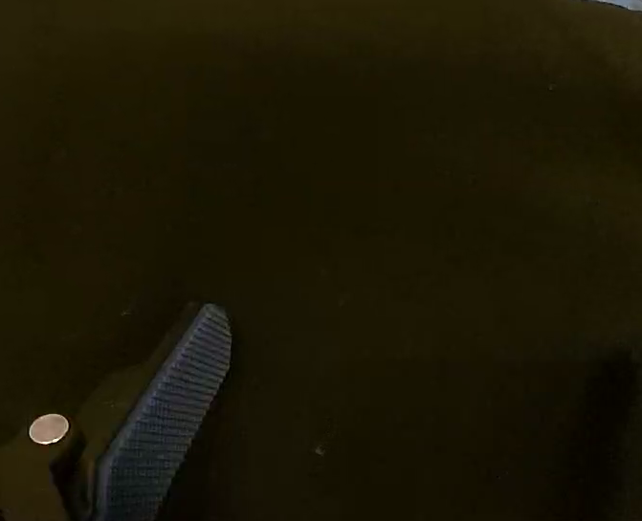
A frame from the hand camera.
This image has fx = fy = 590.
distance from camera to point (x=271, y=446) (cm)? Roughly is fine. 11cm
how far is it point (x=228, y=320) to point (x=524, y=260)
Use cm. Roughly is fine. 7cm
What distance is point (x=37, y=186) from the camera at (cm)? Roughly is fine. 13cm
quick check: point (x=228, y=320) or point (x=112, y=434) closer to cam? point (x=112, y=434)
distance from camera to point (x=4, y=433) (cm)? Roughly is fine. 11cm
what is distance of point (x=389, y=51) to the camera
Use cm. Roughly is fine. 14cm
depth from camera for point (x=524, y=260)
Use cm. Roughly is fine. 13cm
